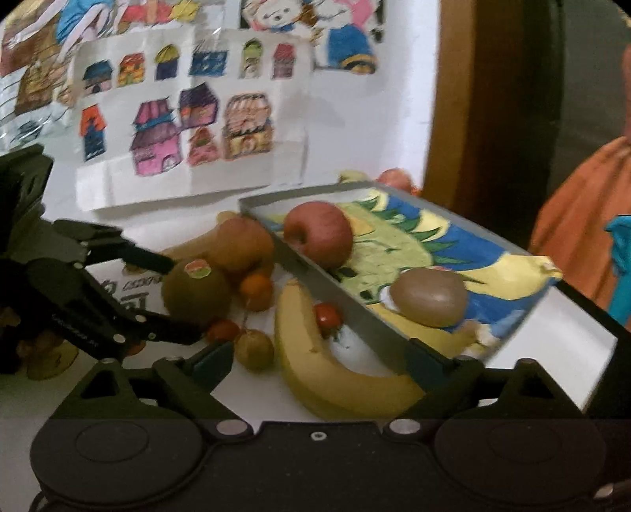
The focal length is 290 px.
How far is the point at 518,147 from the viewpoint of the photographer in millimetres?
504

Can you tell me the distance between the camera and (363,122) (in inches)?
19.27

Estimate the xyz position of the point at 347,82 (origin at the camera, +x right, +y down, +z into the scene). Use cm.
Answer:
(5.0, -32.6, 43.3)

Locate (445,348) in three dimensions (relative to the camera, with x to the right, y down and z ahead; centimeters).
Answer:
(9.8, 5.9, 20.6)

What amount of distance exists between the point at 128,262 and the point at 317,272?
175 millimetres

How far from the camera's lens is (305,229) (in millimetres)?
273

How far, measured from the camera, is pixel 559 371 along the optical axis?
0.624ft

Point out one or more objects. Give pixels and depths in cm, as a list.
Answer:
- banana [335, 374]: 16.2 cm
- tray [316, 276]: 24.8 cm

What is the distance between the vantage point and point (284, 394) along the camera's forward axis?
185 mm

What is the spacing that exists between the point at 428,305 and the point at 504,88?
51.5cm

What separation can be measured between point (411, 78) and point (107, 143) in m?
0.546

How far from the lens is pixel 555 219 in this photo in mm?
477

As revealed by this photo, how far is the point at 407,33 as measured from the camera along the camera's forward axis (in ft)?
1.364

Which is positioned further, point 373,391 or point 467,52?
point 467,52

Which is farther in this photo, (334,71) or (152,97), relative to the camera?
(334,71)

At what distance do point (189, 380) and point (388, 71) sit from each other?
22.78 inches

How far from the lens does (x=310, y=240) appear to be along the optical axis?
0.269 m

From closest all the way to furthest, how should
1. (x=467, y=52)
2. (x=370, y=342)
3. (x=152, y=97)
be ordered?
(x=370, y=342)
(x=152, y=97)
(x=467, y=52)
